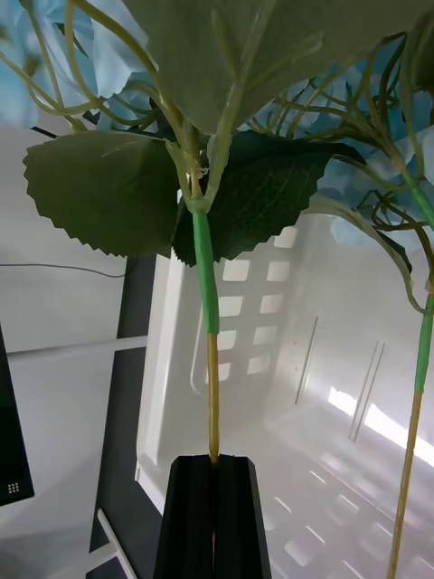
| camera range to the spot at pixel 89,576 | 277 cm |
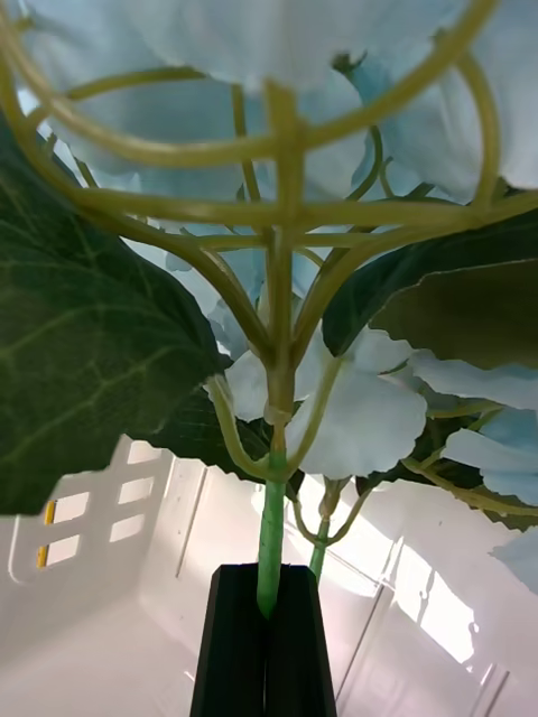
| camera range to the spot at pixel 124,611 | 27 cm |
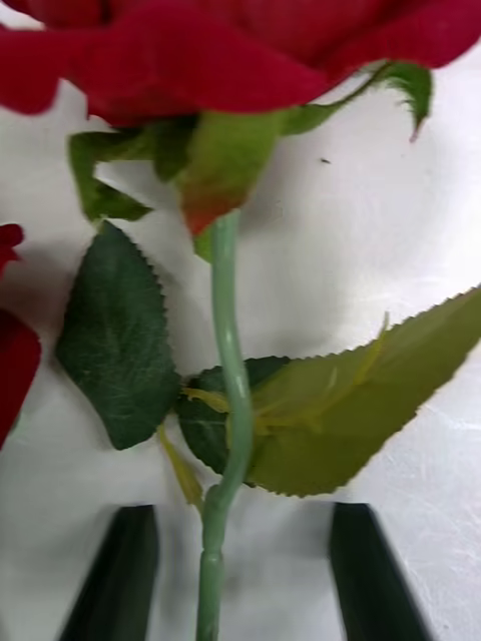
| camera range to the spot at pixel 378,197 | 10 cm |
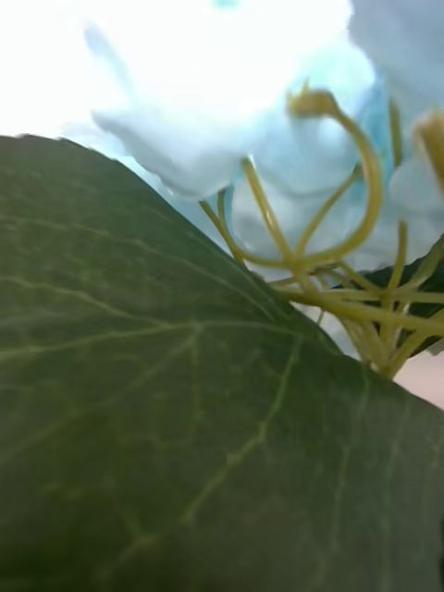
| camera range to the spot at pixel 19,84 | 12 cm |
